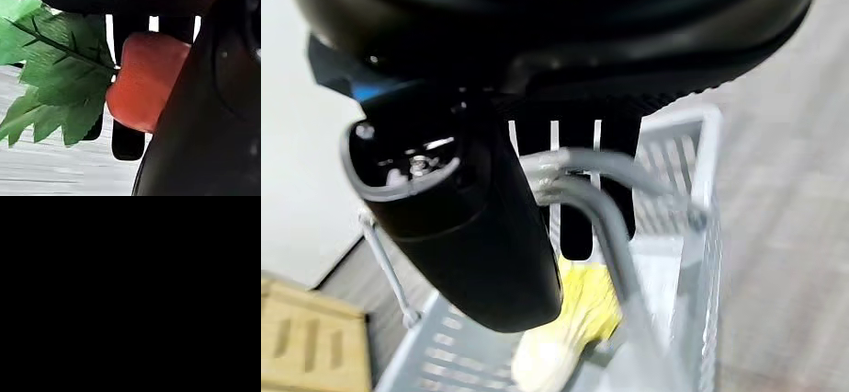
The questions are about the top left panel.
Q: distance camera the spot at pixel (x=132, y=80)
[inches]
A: 4.0
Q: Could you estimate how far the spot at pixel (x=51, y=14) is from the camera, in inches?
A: 4.7
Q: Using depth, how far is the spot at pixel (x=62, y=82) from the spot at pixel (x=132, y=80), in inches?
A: 1.5
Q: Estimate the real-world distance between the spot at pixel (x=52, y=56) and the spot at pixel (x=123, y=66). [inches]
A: 1.5
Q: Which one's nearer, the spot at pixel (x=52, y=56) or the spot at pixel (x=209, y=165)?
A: spot at pixel (x=209, y=165)
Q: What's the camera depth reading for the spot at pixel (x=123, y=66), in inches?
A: 4.1
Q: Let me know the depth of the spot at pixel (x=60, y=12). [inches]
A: 4.6
